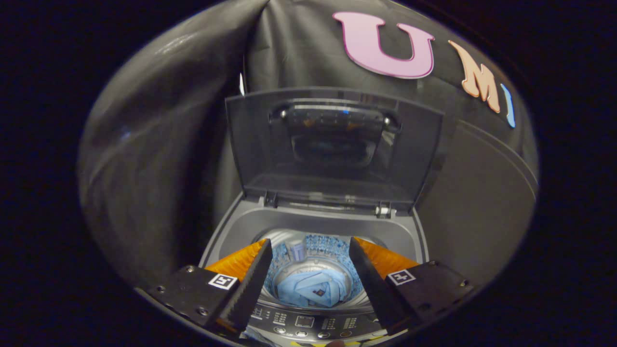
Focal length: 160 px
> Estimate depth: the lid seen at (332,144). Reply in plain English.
Its depth is about 9.2 in.
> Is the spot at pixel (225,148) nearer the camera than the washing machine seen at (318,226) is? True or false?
False.
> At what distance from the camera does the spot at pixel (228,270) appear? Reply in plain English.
Looks like 3.1 in.
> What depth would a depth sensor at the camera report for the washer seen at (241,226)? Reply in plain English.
Its depth is about 10.4 in.
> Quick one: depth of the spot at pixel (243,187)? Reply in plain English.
Maybe 11.9 in.
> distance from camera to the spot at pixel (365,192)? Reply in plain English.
11.0 in from the camera.
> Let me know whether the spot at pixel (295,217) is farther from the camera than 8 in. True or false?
True.
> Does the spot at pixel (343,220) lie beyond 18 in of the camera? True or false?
False.
